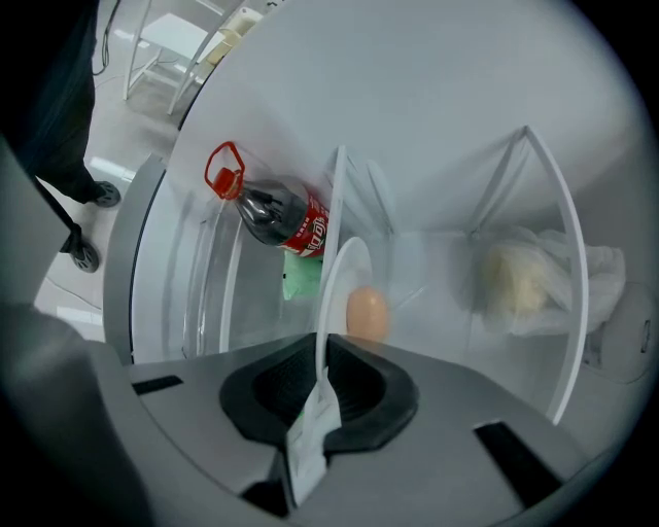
From where the camera is, is the surface at x=200, y=157 the more distant one compared to the egg at x=367, y=312?
yes
Judge whether the surface at x=462, y=219 lies more than 58 centimeters away from the camera.
no
How far does the egg at x=367, y=312 sit from the surface at x=462, y=219?
28.7 centimeters
Compute the depth of the surface at x=282, y=173 in camera coordinates.
20.1 centimeters
